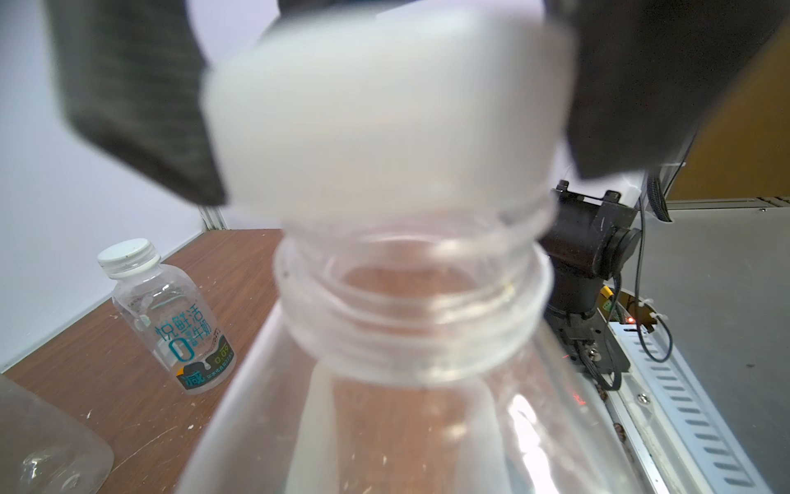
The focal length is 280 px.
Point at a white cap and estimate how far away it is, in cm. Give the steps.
Pixel: (133, 256)
Edge pixels: (123, 241), (134, 274)
Apparent size = √((134 - 123)² + (274 - 241)²) = 35 px
Real size ≈ 3.1 cm
Distance from the camera = focal length × real size / apparent size = 280 × 3.1 / 35 = 24.8 cm
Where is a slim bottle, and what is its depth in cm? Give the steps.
Pixel: (157, 299)
Edge pixels: (115, 245), (222, 381)
Apparent size = √((222 - 115)² + (381 - 245)²) = 173 px
Real size ≈ 16.5 cm
Distance from the camera = focal length × real size / apparent size = 280 × 16.5 / 173 = 26.7 cm
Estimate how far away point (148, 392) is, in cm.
31.9
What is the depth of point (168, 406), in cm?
30.4
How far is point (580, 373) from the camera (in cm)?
28.7
